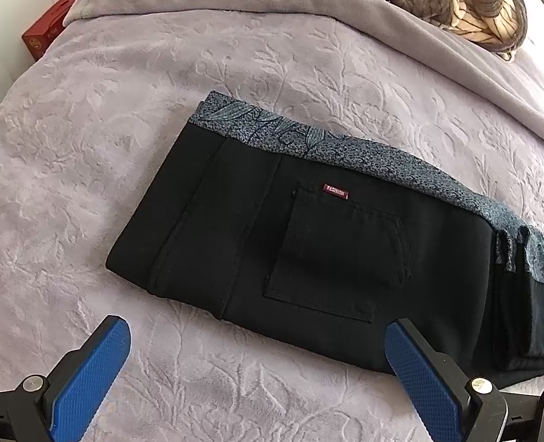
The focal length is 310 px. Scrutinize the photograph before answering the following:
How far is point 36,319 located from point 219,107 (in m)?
0.265

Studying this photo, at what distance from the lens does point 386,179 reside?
265 millimetres

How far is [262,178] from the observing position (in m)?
0.263

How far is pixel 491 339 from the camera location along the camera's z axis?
23.0 centimetres

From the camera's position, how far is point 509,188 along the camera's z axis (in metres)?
0.310

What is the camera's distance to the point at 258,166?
266 millimetres

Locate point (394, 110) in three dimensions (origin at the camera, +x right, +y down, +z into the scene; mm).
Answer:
(140, -126, 314)

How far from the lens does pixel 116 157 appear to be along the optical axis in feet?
0.861

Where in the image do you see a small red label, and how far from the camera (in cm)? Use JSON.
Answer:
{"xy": [336, 191], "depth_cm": 26.2}

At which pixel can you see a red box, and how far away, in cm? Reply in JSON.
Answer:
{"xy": [50, 27], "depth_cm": 78.7}

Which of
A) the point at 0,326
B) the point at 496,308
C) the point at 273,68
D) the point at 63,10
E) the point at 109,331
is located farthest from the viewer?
the point at 63,10

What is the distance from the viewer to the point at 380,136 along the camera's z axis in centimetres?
30.3

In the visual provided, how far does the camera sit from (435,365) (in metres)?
0.075

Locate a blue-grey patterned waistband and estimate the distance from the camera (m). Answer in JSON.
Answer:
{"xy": [371, 161], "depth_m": 0.264}

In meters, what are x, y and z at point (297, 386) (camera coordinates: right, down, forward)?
(0.022, 0.130, 0.217)

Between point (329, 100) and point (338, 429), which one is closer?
point (338, 429)

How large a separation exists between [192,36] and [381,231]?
1.033 feet

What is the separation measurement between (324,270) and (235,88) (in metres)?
0.205

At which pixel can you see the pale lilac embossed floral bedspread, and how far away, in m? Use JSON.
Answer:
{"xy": [134, 100], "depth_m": 0.285}

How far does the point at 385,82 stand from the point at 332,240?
0.221 m

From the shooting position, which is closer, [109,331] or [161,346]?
[109,331]
